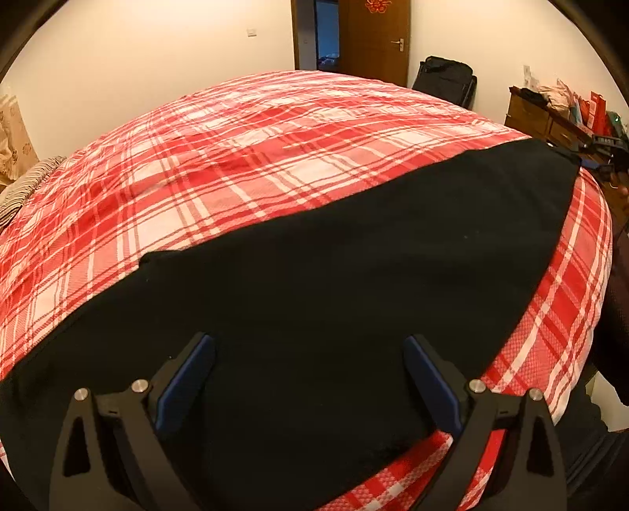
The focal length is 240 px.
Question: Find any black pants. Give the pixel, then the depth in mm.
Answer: 314,314, 115 mm

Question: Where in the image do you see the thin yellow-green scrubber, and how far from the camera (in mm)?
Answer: Not visible

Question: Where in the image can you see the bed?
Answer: 274,157

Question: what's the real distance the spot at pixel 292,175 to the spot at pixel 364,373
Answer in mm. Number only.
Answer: 199

